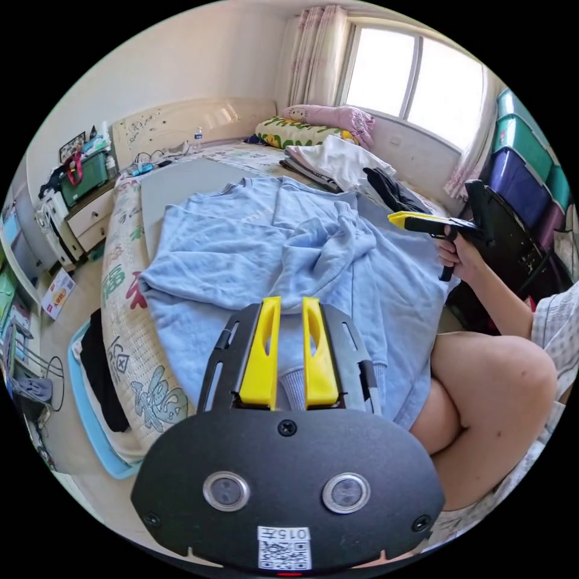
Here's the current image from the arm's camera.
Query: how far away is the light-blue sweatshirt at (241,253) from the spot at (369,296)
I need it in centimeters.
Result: 23.1 cm
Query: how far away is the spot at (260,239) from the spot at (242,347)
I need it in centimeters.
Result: 27.4 cm
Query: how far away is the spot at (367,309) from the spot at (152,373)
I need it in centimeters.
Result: 32.5 cm
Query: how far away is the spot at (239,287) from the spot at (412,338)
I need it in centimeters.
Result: 27.7 cm
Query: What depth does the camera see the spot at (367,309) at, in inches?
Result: 9.6 in
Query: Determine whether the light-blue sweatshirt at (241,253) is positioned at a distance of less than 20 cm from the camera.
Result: nope
